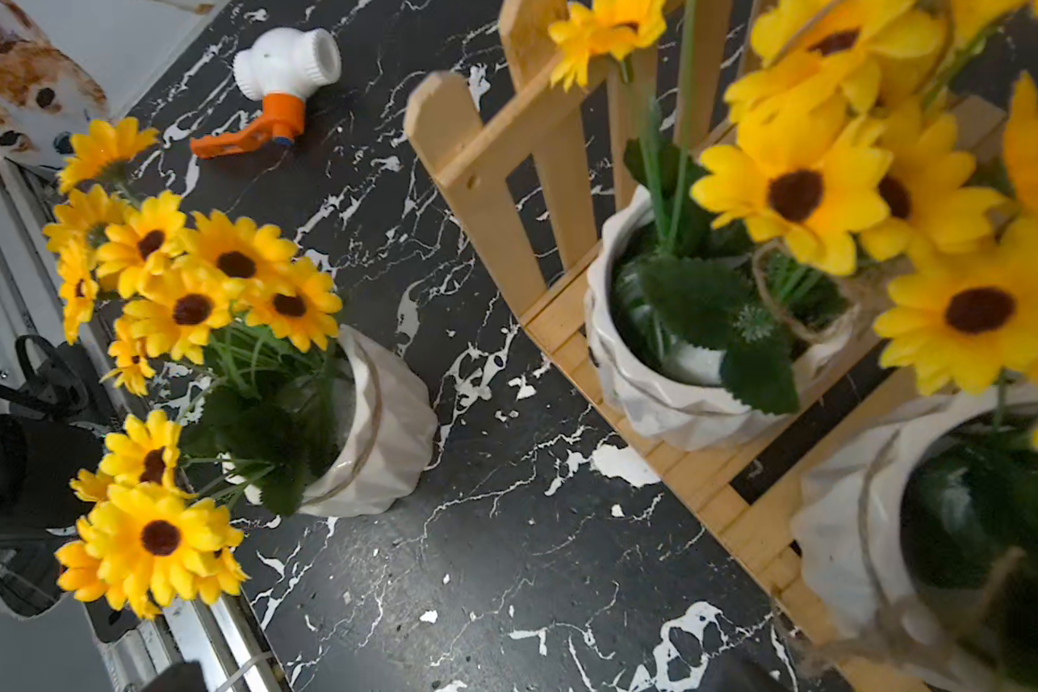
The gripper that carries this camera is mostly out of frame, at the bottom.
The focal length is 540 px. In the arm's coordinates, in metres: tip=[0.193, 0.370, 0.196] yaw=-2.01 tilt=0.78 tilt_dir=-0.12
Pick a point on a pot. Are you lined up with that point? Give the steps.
Pot: pixel (688, 415)
Going straight down, the gripper lands at: (579, 594)
Error right in the picture ≈ 0.048 m
Error up in the picture ≈ 0.061 m
Picture right, in the arm's axes = (cos(yaw), sin(yaw)) = (cos(-2.01), sin(-2.01)) = (-0.425, -0.905)
Picture up, in the arm's axes = (-sin(yaw), cos(yaw)) = (0.905, -0.425)
Move = error right × picture right + error up × picture up = 0.048 × (-0.425, -0.905) + 0.061 × (0.905, -0.425) = (0.035, -0.069) m
Target = tip + move = (0.193, 0.370) + (0.035, -0.069) = (0.228, 0.301) m
Distance to move = √(0.035² + (-0.069)²) = 0.077 m
Lined up (within 0.02 m)? 0.077 ≥ 0.02, so no
